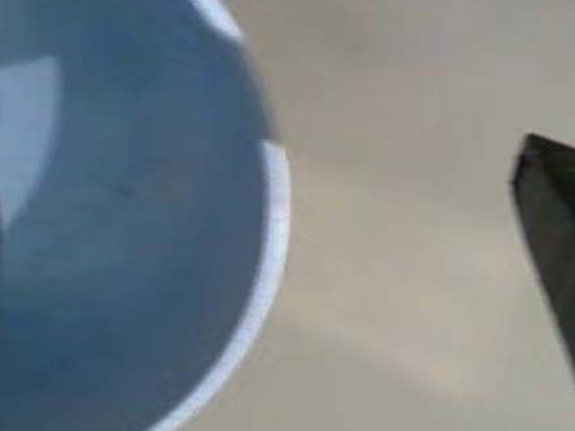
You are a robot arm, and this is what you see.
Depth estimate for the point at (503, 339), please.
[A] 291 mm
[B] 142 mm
[A] 291 mm

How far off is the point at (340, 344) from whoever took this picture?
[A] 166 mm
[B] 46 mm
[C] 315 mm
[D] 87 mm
[C] 315 mm

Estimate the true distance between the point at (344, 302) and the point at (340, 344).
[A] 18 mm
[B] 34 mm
[A] 18 mm

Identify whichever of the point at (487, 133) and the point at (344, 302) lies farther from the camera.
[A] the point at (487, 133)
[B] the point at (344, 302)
[B] the point at (344, 302)

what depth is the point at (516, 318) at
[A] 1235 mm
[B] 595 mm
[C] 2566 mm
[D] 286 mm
[D] 286 mm

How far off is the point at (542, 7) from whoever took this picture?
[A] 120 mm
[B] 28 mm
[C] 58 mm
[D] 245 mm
[D] 245 mm

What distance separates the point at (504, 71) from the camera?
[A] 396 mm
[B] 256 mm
[B] 256 mm

